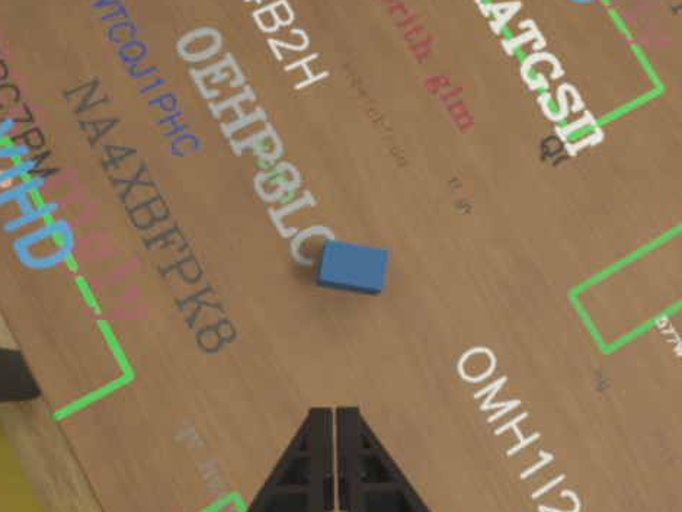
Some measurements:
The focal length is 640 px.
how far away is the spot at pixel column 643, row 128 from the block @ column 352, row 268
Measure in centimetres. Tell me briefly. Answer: Close to 22.1 centimeters.
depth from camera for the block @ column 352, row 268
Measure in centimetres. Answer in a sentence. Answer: The camera is 35.2 centimeters from the block @ column 352, row 268.
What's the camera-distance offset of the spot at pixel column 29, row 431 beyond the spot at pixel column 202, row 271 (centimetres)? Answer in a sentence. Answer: It's 79.1 centimeters deeper.
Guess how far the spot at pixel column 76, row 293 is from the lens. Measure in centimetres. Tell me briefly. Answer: Estimated at 35.2 centimeters.
